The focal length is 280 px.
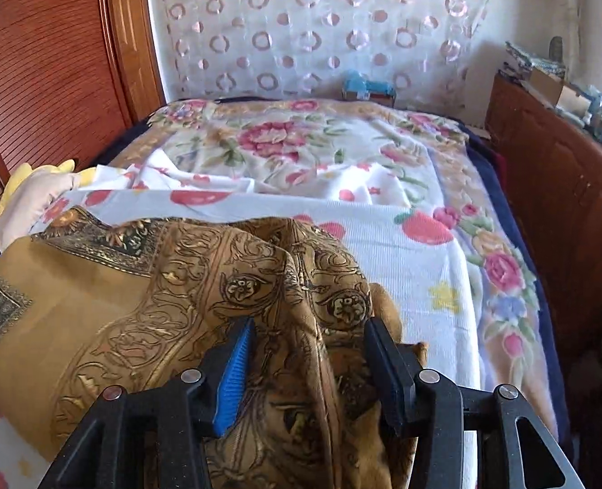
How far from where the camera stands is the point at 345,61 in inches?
59.11

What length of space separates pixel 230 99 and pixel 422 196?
1.070m

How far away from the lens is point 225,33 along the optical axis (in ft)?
4.741

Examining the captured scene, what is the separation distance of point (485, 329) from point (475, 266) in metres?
0.149

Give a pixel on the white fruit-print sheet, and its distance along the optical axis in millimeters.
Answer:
(424, 263), 183 millimeters

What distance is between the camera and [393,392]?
0.070 metres

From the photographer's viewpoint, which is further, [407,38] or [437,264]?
[407,38]

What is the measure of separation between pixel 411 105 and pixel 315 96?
0.653 metres

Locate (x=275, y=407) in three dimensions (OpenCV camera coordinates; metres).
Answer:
(-0.010, 0.062, 0.092)

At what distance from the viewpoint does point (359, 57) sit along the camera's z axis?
146.0 centimetres

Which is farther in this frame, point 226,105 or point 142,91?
point 142,91

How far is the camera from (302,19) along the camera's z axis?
1327 mm

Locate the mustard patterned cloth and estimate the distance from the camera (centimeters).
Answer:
[132, 308], 12.3 centimeters

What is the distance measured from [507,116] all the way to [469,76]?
14.77 inches

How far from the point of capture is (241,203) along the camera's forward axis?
9.47 inches

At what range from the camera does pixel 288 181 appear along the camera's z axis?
70.1cm

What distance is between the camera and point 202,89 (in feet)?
5.883

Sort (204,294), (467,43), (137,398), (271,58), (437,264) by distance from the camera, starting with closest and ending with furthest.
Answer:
(137,398) → (204,294) → (437,264) → (467,43) → (271,58)

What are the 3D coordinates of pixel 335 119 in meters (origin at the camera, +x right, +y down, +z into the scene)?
(0.131, -0.485, 0.993)
